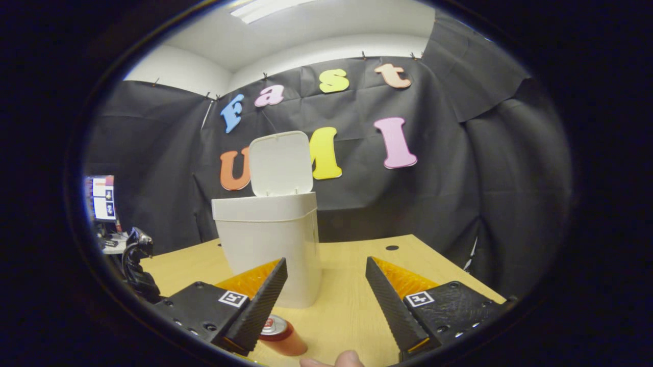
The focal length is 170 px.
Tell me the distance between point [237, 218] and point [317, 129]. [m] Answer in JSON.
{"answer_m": 0.739}
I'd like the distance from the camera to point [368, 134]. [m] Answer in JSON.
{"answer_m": 0.771}
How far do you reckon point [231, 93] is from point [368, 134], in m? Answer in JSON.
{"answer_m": 1.291}
